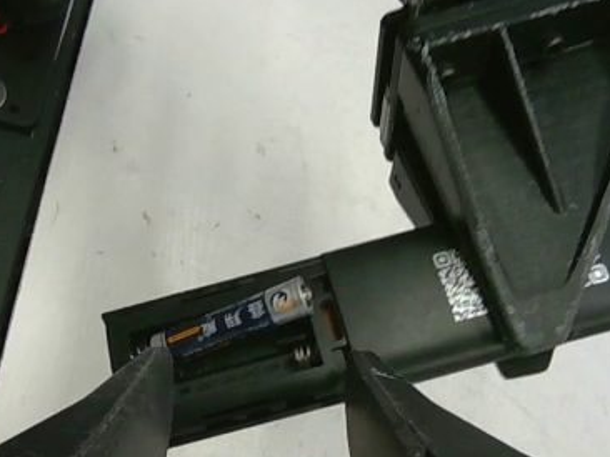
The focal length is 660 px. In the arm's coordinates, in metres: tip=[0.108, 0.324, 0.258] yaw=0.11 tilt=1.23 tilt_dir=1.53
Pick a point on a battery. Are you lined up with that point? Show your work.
Battery: at (285, 302)
Spot straight below the gripper: (236, 377)
Gap right in the image ≈ 0.009 m
Gap up in the image ≈ 0.018 m
Image right, in the arm's axes = (cos(yaw), sin(yaw)) = (cos(0.11), sin(0.11)) = (0.994, 0.110)
Image up, in the arm's axes = (-sin(yaw), cos(yaw)) = (-0.110, 0.994)
Move = gap right · image right + gap up · image up = 0.009 · (0.994, 0.110) + 0.018 · (-0.110, 0.994) = (0.007, 0.019) m
New position = tip + move = (0.108, 0.324) + (0.007, 0.019) = (0.115, 0.343) m
Distance to move = √(0.007² + 0.019²) = 0.02025 m
Lined up (within 0.02 m)? 0.02025 ≥ 0.02, so no
